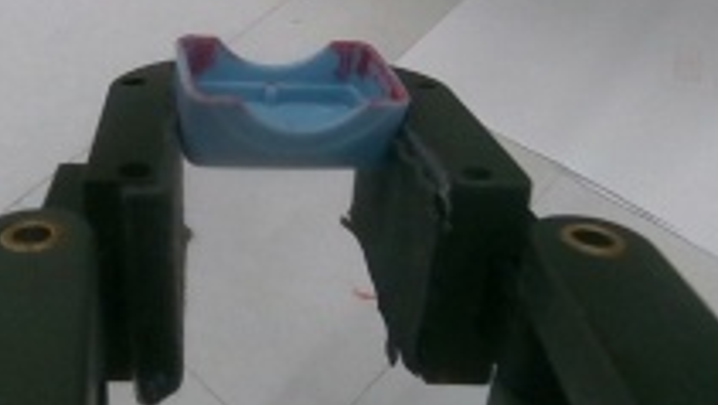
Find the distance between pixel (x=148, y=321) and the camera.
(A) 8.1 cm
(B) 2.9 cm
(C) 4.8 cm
(A) 8.1 cm
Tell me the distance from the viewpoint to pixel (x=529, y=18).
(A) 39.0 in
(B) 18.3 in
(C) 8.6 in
(C) 8.6 in
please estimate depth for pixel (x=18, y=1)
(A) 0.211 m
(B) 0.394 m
(A) 0.211 m
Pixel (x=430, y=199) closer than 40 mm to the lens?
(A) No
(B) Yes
(A) No
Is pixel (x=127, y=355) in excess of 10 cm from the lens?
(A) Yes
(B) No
(B) No
